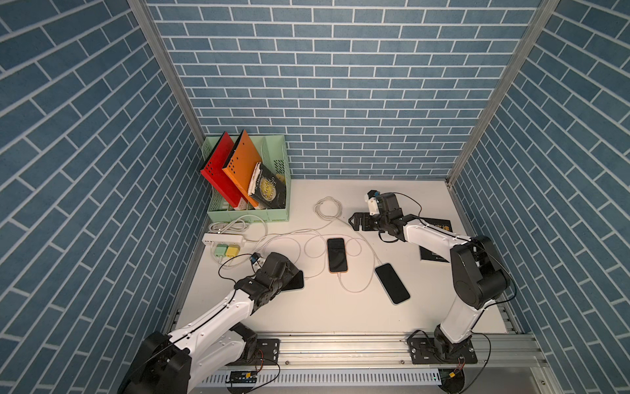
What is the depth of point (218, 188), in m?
0.913
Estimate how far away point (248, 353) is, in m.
0.653
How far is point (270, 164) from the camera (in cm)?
113.2
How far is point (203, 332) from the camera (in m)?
0.468
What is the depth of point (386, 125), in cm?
103.1
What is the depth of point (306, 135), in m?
1.063
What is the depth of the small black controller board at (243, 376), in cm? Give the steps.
Endpoints: (229, 376), (257, 376)
Real span ≈ 8.6 cm
Span in the image = 257 - 229 = 28 px
Focal length ≈ 240 px
Depth = focal length · real span / span in the image = 240 · 8.6 / 28 = 73.7 cm
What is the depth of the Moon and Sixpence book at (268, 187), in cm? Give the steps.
Endpoints: (266, 207), (269, 167)
Real span ≈ 16.7 cm
Span in the image = √((269 - 266)² + (207 - 167)²) = 40 px
Depth = focal length · real span / span in the image = 240 · 16.7 / 40 = 100.2 cm
